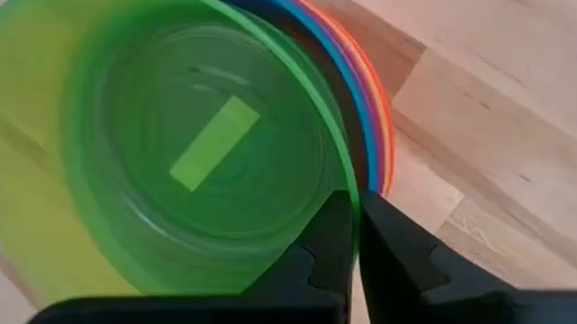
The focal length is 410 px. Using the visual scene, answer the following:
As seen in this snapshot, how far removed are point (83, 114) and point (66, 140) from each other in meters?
0.01

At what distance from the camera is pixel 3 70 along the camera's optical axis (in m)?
0.13

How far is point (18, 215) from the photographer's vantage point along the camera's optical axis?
0.467 feet

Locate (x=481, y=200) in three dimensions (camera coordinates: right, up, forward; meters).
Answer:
(0.086, -0.017, 0.178)

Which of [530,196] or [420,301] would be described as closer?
[420,301]

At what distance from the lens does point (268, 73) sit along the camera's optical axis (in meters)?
0.14

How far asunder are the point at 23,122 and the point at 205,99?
0.06 metres

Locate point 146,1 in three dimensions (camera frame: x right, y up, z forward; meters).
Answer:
(-0.042, 0.048, 0.122)

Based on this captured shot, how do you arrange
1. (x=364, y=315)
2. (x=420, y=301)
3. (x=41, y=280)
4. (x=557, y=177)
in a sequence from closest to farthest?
(x=420, y=301) → (x=41, y=280) → (x=557, y=177) → (x=364, y=315)

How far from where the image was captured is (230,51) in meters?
0.14

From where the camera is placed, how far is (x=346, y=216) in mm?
87

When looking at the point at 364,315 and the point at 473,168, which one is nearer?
the point at 473,168

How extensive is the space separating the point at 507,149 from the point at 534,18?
2.13 inches

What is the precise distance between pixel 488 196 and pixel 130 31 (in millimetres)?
156

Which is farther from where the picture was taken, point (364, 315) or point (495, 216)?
point (364, 315)

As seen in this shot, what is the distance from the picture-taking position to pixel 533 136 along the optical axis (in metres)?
0.16

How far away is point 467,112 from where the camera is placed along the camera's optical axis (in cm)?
17.2

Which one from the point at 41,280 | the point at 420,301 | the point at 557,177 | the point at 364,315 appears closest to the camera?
the point at 420,301

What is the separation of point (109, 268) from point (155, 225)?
0.068 ft

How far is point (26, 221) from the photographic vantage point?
0.470ft

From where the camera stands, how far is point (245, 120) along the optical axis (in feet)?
0.47

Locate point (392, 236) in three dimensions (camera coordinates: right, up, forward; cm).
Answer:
(1.9, -1.4, 7.6)

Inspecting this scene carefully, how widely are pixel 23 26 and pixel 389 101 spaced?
138 mm
